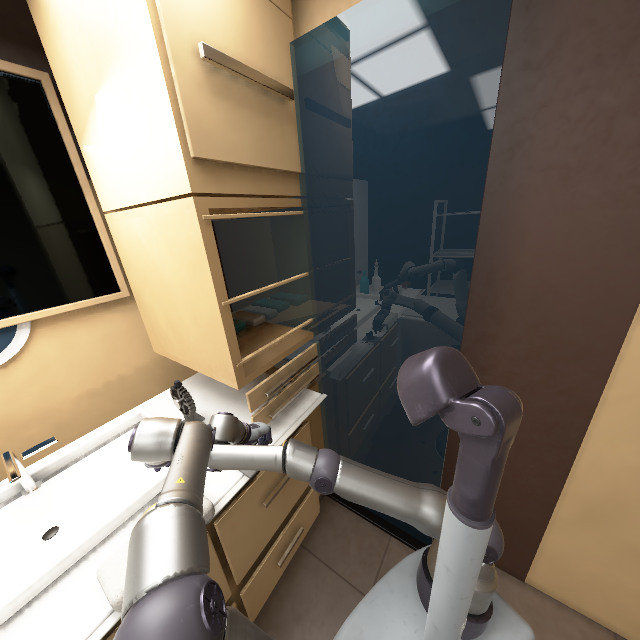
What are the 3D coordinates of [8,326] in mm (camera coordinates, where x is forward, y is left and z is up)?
(1070, 1314, -27)

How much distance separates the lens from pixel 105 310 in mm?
1371

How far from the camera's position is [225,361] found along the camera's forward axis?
2.974 feet

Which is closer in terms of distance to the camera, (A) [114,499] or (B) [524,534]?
(A) [114,499]

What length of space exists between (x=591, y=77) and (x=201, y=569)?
1.19m

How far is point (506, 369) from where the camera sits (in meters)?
0.93

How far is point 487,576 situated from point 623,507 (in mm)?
777

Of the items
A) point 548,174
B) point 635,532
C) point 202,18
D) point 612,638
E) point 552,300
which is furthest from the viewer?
point 612,638

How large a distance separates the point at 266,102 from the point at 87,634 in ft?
4.81

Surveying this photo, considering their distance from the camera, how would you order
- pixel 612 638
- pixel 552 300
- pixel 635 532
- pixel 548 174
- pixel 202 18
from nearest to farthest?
pixel 202 18 < pixel 548 174 < pixel 552 300 < pixel 635 532 < pixel 612 638

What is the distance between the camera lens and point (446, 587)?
36.0 centimetres

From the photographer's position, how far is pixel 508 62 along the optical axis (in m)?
0.67

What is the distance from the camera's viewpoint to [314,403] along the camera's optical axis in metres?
1.20

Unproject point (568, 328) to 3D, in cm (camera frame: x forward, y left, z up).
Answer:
(79.2, -77.6, -2.7)

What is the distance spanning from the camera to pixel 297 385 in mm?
1208

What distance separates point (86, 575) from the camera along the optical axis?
2.154ft

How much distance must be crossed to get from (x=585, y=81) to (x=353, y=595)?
2.05 metres

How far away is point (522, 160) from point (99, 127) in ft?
4.30

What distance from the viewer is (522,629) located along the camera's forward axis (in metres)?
0.56

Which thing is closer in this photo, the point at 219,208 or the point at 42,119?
the point at 219,208

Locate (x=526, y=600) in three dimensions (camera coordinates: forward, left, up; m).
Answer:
(1.160, -0.944, -1.283)

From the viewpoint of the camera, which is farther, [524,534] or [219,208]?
[524,534]

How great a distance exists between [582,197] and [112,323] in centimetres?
202.1
